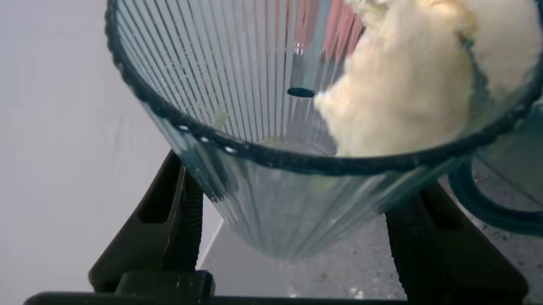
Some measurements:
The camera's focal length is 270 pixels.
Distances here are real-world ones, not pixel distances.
Question: Straight-line distance, pixel [471, 249] to pixel [16, 269]?
Answer: 25.1 inches.

Question: Estimate how far from the lens pixel [24, 66] is.
Answer: 12.9 inches.

Question: What's the distance from my viewpoint to pixel [75, 90]?
Answer: 13.6 inches.

Question: I'm trying to tell which is farther from the camera, pixel [471, 249] or pixel [16, 269].
Answer: Pixel [16, 269].

Question: Could you work out the distance between pixel [477, 280] and pixel [75, 90]?
Answer: 16.5 inches.

Question: What depth would a depth sensor at the camera report for pixel [156, 226]?
Answer: 3.0 inches.

